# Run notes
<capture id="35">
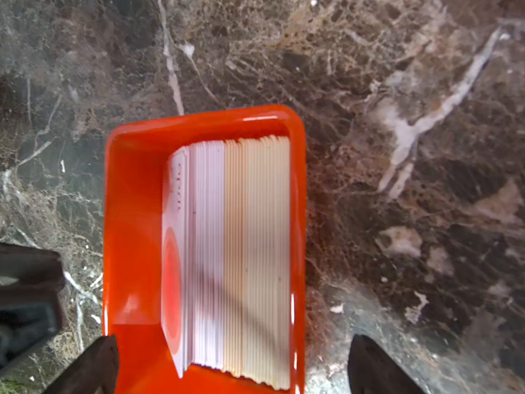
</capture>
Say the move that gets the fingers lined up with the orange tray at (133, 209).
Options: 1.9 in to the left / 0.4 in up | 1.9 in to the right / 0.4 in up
1.9 in to the left / 0.4 in up
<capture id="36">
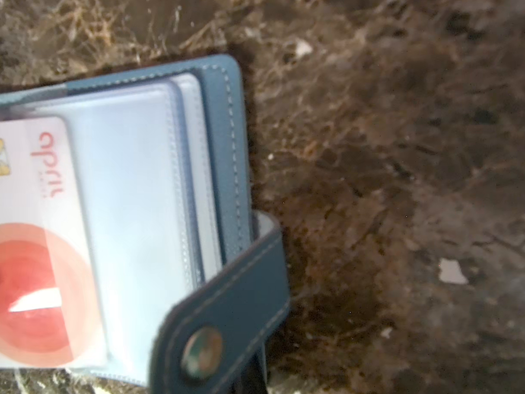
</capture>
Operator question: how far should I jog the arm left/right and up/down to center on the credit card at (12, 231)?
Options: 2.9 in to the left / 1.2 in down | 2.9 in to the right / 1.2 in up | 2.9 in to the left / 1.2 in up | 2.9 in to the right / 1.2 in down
2.9 in to the left / 1.2 in up
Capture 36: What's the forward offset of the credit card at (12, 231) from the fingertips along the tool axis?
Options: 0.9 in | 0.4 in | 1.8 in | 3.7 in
0.9 in
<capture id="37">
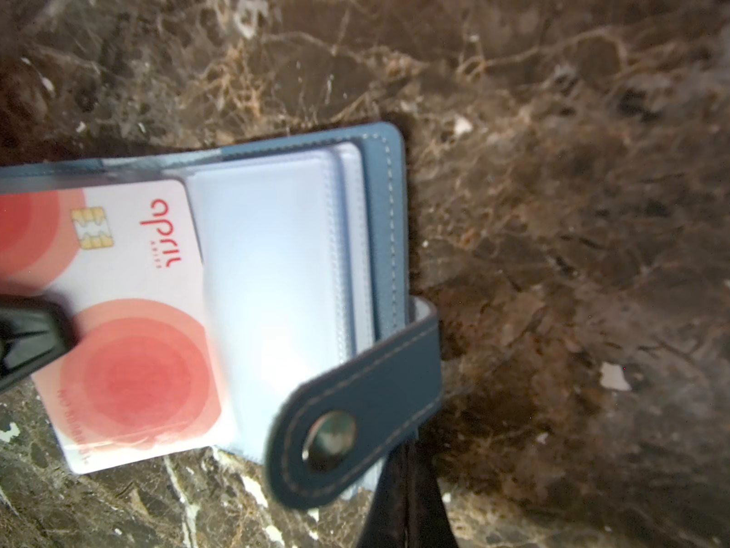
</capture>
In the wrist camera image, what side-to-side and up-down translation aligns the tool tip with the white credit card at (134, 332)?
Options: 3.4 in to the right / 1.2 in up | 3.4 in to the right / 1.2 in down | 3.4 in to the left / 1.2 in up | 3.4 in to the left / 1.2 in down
3.4 in to the left / 1.2 in up
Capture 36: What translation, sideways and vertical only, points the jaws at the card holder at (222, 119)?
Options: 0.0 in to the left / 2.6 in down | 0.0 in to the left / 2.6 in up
0.0 in to the left / 2.6 in up
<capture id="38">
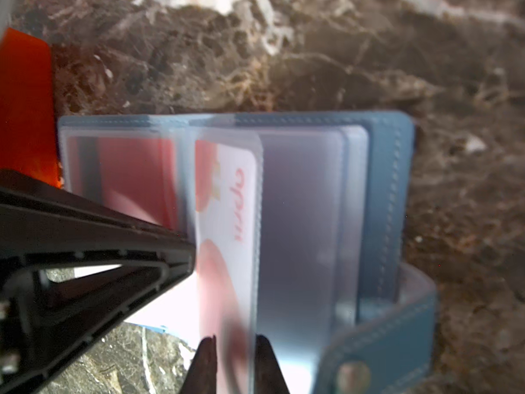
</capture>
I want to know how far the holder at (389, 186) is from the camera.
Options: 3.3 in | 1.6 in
3.3 in
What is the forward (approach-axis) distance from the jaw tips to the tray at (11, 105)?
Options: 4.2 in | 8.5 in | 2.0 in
4.2 in
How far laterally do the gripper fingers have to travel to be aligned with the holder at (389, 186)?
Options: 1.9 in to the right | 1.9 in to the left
1.9 in to the right
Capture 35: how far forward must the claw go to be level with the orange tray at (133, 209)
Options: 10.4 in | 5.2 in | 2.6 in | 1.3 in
2.6 in
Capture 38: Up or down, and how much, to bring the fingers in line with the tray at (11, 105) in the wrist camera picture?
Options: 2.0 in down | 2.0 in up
2.0 in up
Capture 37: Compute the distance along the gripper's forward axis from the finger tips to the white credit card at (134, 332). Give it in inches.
0.8 in
